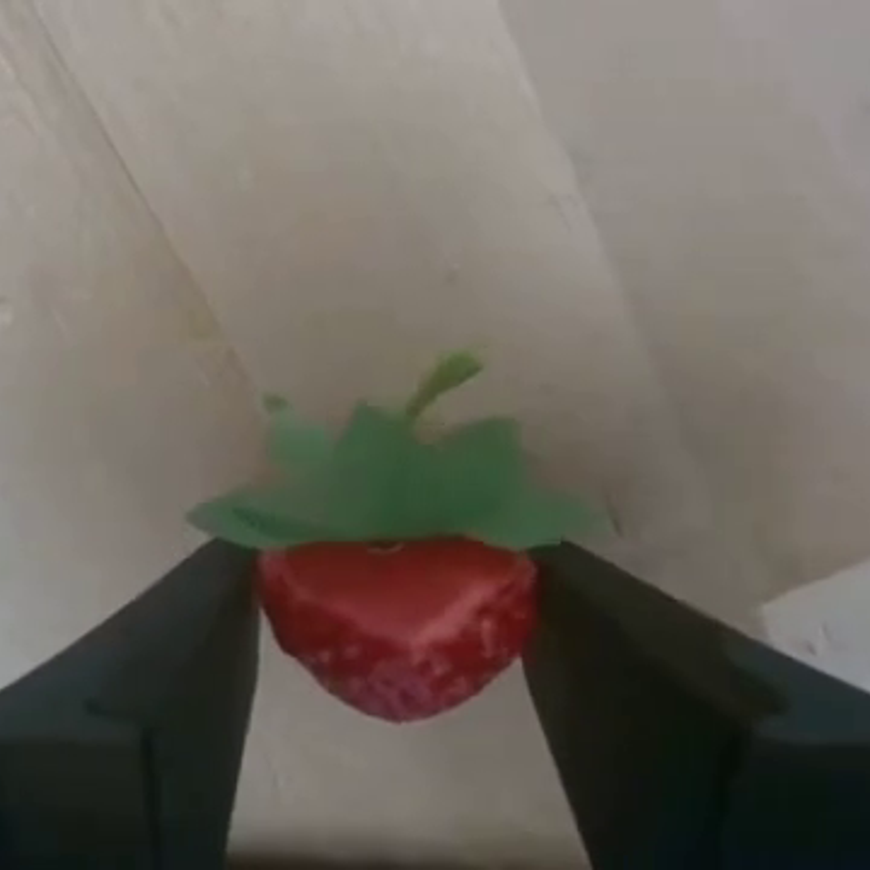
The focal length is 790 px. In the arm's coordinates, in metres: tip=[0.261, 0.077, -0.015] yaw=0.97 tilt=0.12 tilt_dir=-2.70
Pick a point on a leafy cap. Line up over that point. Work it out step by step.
Leafy cap: at (390, 472)
Spot straight below the gripper: (402, 562)
Error right in the picture: about -0.002 m
Error up in the picture: about 0.015 m
Picture right, in the arm's axes = (cos(yaw), sin(yaw)) = (cos(0.97), sin(0.97)) = (0.565, 0.825)
Picture up, in the arm's axes = (-sin(yaw), cos(yaw)) = (-0.825, 0.565)
Move = error right * picture right + error up * picture up = -0.002 * (0.565, 0.825) + 0.015 * (-0.825, 0.565) = (-0.014, 0.007) m
New position = tip + move = (0.261, 0.077) + (-0.014, 0.007) = (0.247, 0.084) m
Distance to move = sqrt((-0.014)^2 + 0.007^2) = 0.016 m
Already lined up (within 0.02 m)? 0.016 < 0.02, so yes
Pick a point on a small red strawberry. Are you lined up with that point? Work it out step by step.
Small red strawberry: at (399, 627)
Spot straight below the gripper: (402, 562)
Error right in the picture: about 0.000 m
Error up in the picture: about 0.006 m (measured parallel to the ground, though from here the point appears below the landing spot)
Picture right, in the arm's axes = (cos(yaw), sin(yaw)) = (cos(0.97), sin(0.97)) = (0.565, 0.825)
Picture up, in the arm's axes = (-sin(yaw), cos(yaw)) = (-0.825, 0.565)
Move = error right * picture right + error up * picture up = 0.000 * (0.565, 0.825) + 0.006 * (-0.825, 0.565) = (-0.005, 0.003) m
New position = tip + move = (0.261, 0.077) + (-0.005, 0.003) = (0.256, 0.080) m
Distance to move = sqrt((-0.005)^2 + 0.003^2) = 0.006 m
Lined up (within 0.02 m)? 0.006 < 0.02, so yes
